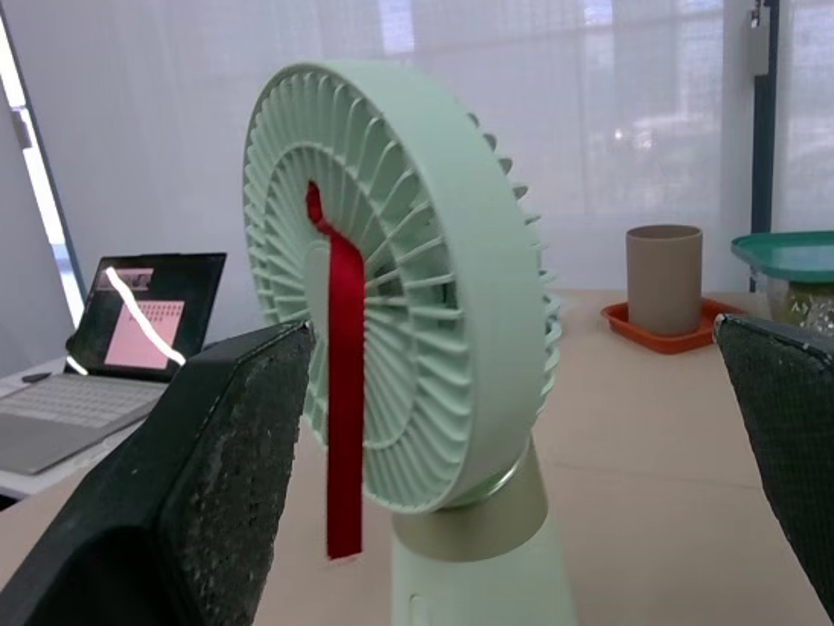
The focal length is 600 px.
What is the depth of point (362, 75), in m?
0.151
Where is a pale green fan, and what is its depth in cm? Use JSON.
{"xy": [407, 172], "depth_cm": 13.9}
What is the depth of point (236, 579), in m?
0.069
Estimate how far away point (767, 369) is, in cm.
8.7
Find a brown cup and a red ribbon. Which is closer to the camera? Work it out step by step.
Brown cup: pixel (664, 253), depth ~ 54.4 cm
Red ribbon: pixel (346, 268), depth ~ 16.5 cm
Compare the depths: 16.5 < 54.4
Closer to the camera: red ribbon
